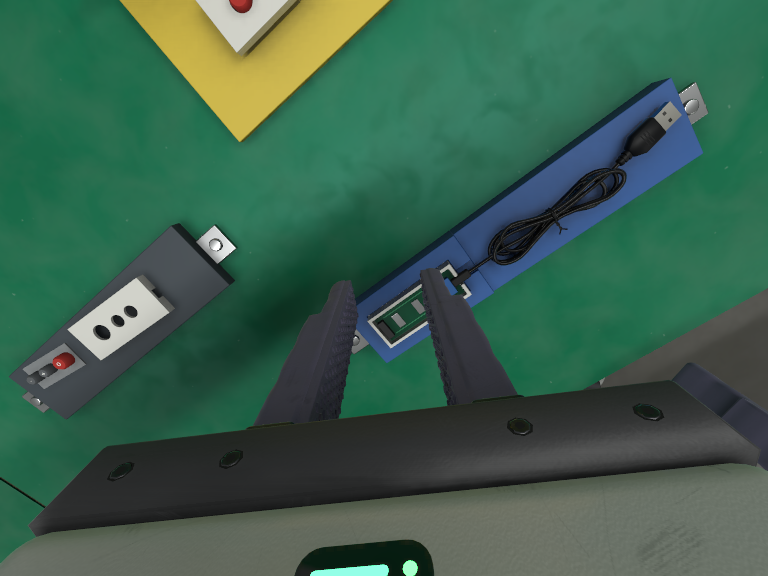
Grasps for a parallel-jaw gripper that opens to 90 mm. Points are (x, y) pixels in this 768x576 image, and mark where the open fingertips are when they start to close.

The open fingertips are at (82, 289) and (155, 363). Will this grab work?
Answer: Yes

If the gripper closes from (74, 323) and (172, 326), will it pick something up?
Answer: No

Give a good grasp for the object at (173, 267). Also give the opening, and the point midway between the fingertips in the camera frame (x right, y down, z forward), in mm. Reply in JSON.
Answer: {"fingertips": [[86, 286], [165, 355]], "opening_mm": 82, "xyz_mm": [-218, 29, 295]}

